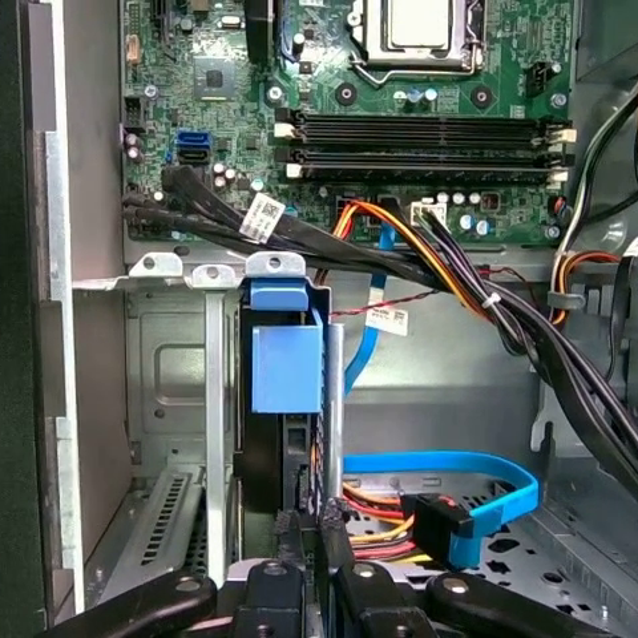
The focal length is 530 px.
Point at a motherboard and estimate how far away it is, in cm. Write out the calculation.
Pixel: (406, 105)
Opposite edges: (124, 122), (568, 122)
Size in the image = 568 - 124 = 444 px
Physical size ≈ 23.5 cm
Depth = focal length * physical size / size in the image = 530 * 23.5 / 444 = 28.1 cm
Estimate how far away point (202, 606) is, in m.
0.099
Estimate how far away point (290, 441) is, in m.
0.164
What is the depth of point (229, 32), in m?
0.278
